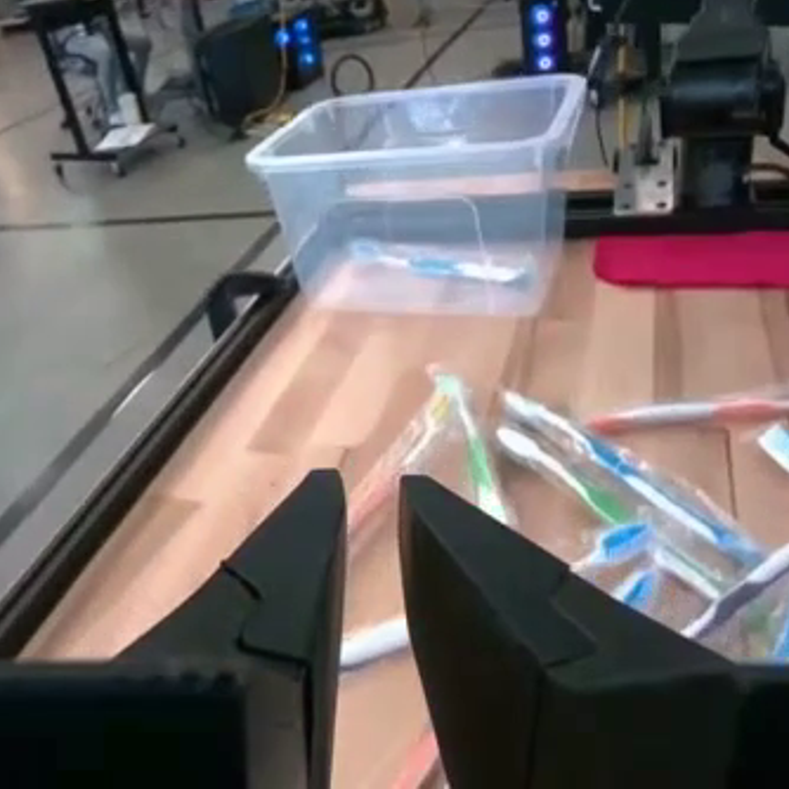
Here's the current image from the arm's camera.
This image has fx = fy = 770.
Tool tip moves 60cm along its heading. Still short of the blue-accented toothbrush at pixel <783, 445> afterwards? Nope
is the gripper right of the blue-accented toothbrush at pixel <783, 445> Nope
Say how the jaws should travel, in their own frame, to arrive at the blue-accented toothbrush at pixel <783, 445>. Right 25.9cm, down 12.9cm, forward 28.9cm
